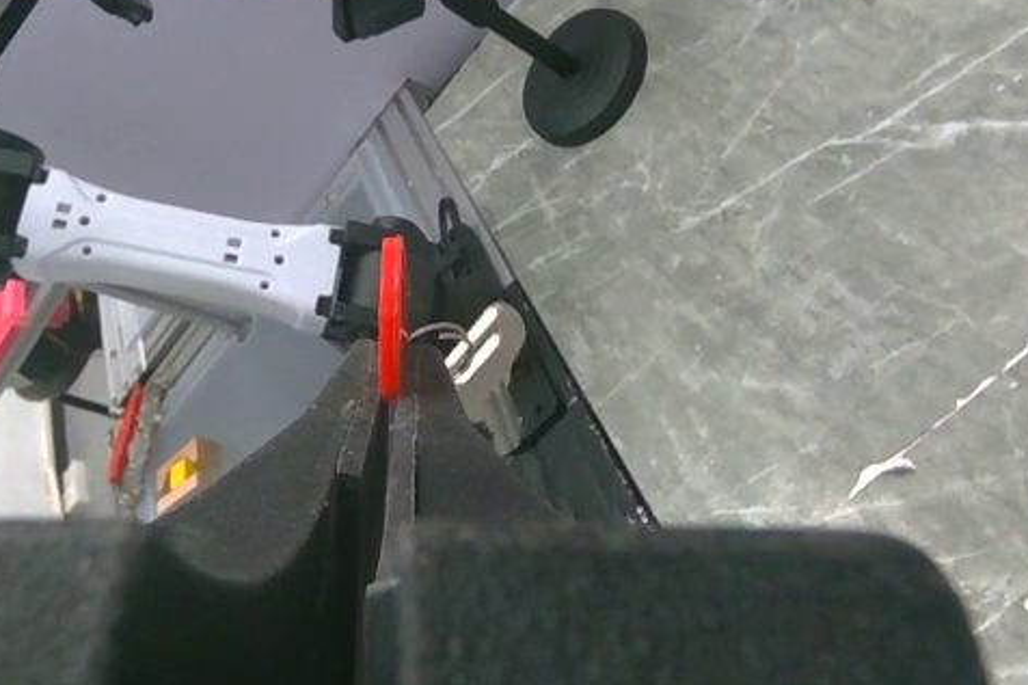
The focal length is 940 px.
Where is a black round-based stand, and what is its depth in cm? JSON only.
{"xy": [579, 102], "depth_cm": 69.4}
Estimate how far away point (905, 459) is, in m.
0.456
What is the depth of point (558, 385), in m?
0.637
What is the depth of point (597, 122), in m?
0.682
